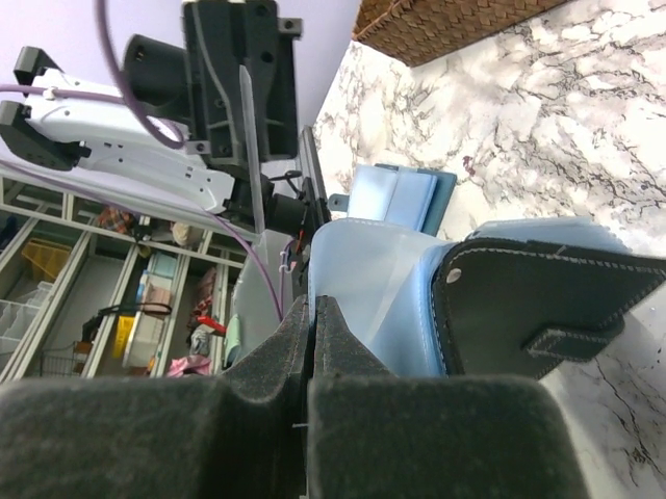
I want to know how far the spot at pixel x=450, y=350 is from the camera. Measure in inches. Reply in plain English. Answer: The spot at pixel x=450, y=350 appears at a camera distance of 4.2 inches.
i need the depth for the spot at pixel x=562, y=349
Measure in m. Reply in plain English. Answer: The spot at pixel x=562, y=349 appears at a camera distance of 0.169 meters.
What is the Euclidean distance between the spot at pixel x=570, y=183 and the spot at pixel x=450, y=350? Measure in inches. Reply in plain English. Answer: The distance separating the spot at pixel x=570, y=183 and the spot at pixel x=450, y=350 is roughly 7.1 inches.
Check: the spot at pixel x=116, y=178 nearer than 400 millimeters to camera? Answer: no
